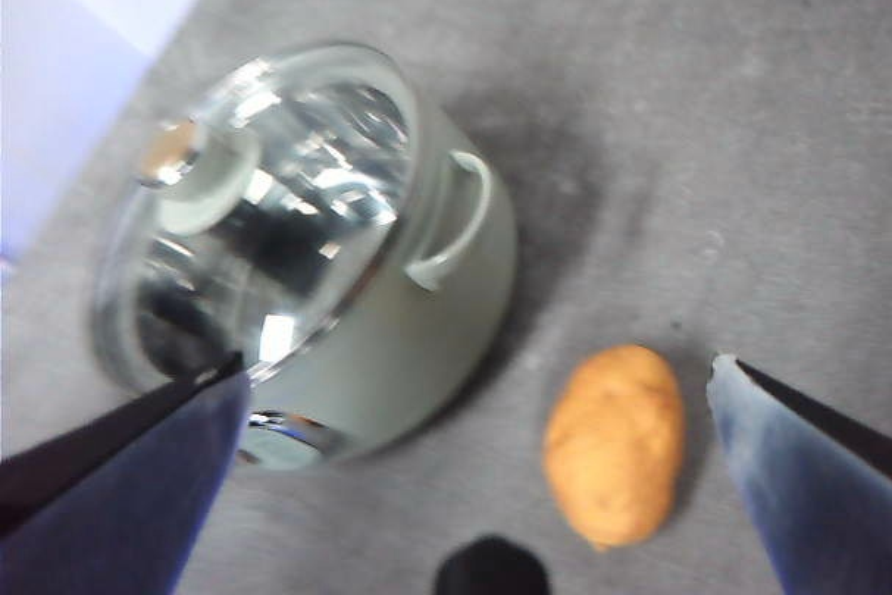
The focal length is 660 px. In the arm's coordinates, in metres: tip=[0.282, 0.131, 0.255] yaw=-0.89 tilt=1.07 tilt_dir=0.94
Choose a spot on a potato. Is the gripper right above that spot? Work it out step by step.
Potato: pixel (614, 442)
Going straight down, the gripper lands at: (695, 579)
Offset right in the picture ≈ -0.018 m
Offset up in the picture ≈ 0.049 m
Picture right, in the arm's axes = (cos(yaw), sin(yaw)) = (cos(-0.89), sin(-0.89)) = (0.629, -0.777)
Picture up, in the arm's axes = (-sin(yaw), cos(yaw)) = (0.777, 0.629)
Move = offset right × picture right + offset up × picture up = -0.018 × (0.629, -0.777) + 0.049 × (0.777, 0.629) = (0.027, 0.045) m
Target = tip + move = (0.282, 0.131) + (0.027, 0.045) = (0.309, 0.176) m
Length of the move = √(0.027² + 0.045²) = 0.052 m
Lined up (within 0.02 m)? 0.052 ≥ 0.02, so no
